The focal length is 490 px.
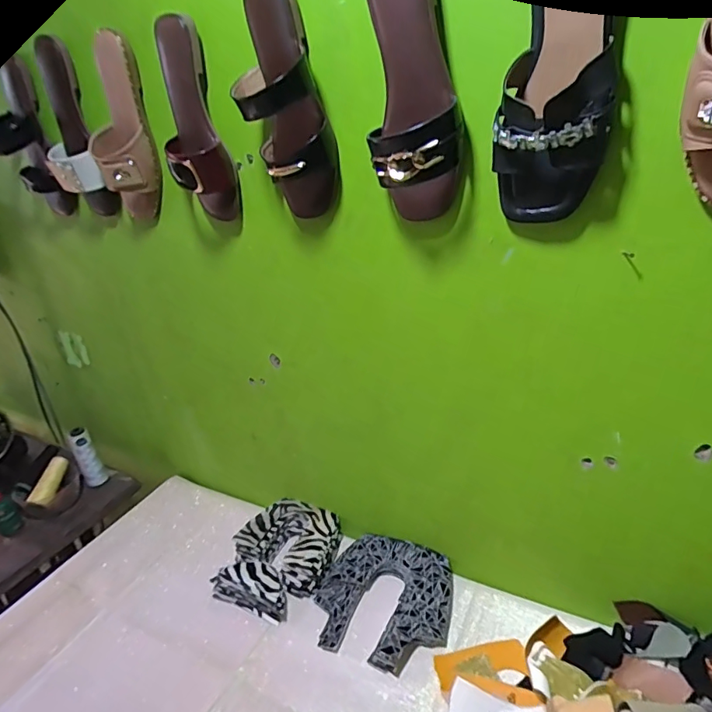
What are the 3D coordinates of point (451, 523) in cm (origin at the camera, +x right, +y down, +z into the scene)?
(14.5, 25.3, 73.6)

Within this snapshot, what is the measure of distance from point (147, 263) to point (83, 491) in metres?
0.57

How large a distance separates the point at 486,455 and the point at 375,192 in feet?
1.21

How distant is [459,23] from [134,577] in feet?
3.04

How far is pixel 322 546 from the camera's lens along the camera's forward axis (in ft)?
2.64

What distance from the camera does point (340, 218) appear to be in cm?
59.6

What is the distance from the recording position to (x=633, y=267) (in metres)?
0.46

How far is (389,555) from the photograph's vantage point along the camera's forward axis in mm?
783

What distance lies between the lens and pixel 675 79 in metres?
0.38

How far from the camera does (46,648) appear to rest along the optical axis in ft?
2.43

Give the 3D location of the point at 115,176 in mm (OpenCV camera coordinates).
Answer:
(-350, -260, 709)

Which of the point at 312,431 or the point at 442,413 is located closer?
the point at 442,413

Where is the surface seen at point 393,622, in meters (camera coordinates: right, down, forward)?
(0.052, 0.367, 0.673)

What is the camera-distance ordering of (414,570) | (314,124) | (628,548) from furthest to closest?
(414,570) → (628,548) → (314,124)

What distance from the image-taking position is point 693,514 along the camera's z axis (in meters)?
0.56

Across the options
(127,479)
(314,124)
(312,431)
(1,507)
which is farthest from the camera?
(127,479)

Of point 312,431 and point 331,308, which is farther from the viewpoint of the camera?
point 312,431

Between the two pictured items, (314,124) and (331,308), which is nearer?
(314,124)

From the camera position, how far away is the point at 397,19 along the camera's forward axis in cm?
44.7

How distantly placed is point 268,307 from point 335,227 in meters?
0.18

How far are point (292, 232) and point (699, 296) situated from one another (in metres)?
0.45

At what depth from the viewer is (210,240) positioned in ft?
2.44

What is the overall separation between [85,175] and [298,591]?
72.7 centimetres
